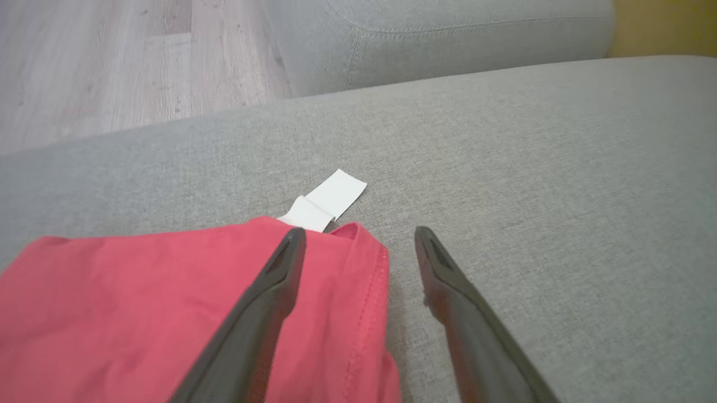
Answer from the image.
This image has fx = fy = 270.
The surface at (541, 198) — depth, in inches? 7.5 inches
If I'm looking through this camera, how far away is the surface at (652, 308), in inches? 6.4 inches
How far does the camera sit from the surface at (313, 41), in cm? 40.0 centimeters
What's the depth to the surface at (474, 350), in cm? 6.4 centimeters
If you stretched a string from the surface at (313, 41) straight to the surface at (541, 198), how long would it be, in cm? 37.7 centimeters
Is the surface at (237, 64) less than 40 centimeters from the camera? no
